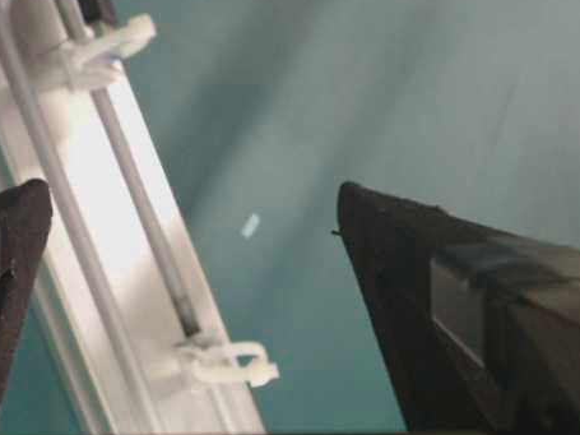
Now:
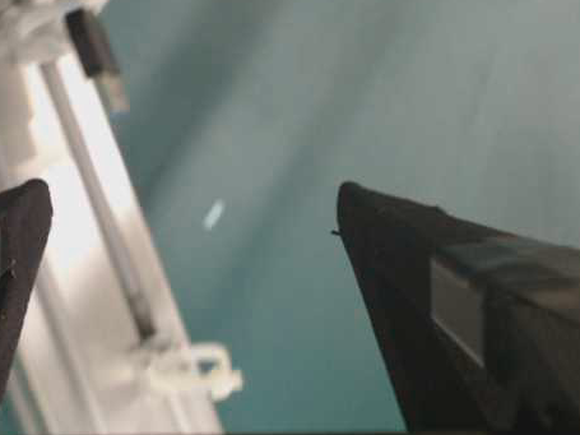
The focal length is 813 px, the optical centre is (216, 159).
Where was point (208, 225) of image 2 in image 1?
[247, 232]
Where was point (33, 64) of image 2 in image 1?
[87, 90]
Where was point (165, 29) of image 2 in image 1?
[203, 54]
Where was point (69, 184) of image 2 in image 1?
[118, 196]
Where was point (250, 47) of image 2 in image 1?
[282, 68]
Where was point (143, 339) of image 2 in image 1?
[188, 337]
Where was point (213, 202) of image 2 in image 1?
[251, 211]
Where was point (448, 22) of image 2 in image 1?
[472, 38]
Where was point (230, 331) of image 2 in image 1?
[267, 330]
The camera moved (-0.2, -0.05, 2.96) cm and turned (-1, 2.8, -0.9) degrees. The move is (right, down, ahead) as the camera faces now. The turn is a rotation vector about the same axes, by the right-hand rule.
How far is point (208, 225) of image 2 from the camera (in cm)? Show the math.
Same point in image 1: (247, 232)
Lens distortion: small
With the camera's turn undone = (247, 232) rotated by (1, -2.8, 0.9) degrees = (206, 218)
Disparity in y = 218 - 225 = -7 px, too small to triangulate
Depth ~ 34.5 cm
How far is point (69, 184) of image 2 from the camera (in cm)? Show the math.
Same point in image 1: (118, 196)
Lens distortion: small
With the camera's turn undone = (118, 196) rotated by (1, -2.8, 0.9) degrees = (77, 180)
Disparity in x = 77 - 69 = 8 px, too small to triangulate
Depth ~ 27.9 cm
